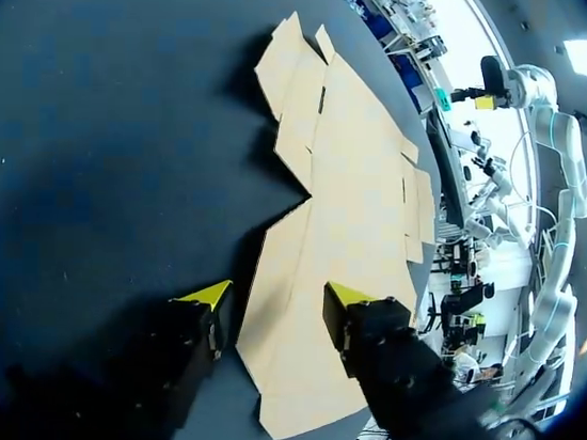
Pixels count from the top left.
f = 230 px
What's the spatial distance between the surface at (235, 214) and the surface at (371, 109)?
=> Roughly 25.5 centimetres.
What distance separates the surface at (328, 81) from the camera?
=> Roughly 20.6 centimetres.
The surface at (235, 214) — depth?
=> Roughly 11.8 centimetres.
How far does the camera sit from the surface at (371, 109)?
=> Roughly 27.1 centimetres.
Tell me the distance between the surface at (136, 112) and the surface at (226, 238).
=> Roughly 8.2 centimetres.
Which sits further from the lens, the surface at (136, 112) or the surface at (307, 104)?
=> The surface at (307, 104).
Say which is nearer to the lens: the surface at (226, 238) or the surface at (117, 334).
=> The surface at (117, 334).
